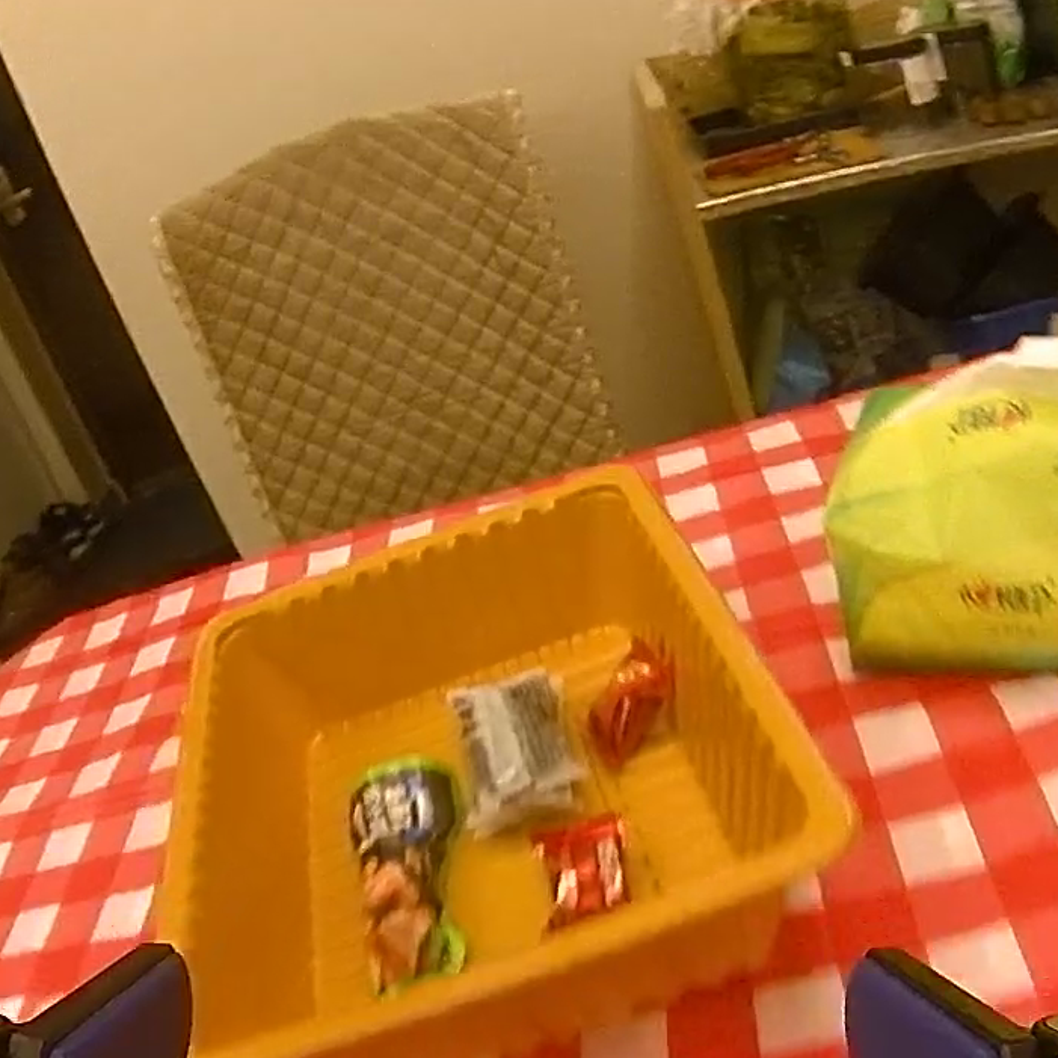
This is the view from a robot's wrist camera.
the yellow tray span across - 21.5cm
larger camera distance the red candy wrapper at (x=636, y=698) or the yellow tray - the yellow tray
